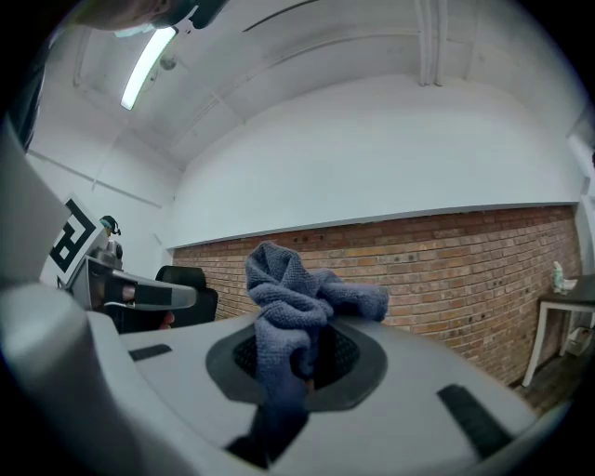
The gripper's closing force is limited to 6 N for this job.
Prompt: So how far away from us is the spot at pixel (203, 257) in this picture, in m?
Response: 1.482

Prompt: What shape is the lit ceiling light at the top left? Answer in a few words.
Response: Long and narrow

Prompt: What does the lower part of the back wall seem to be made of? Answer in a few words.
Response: Brick

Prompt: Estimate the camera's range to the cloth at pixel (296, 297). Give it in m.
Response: 0.081

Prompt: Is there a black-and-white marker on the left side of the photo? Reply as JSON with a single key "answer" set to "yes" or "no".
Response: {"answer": "yes"}

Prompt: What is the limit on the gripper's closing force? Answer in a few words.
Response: 6 N

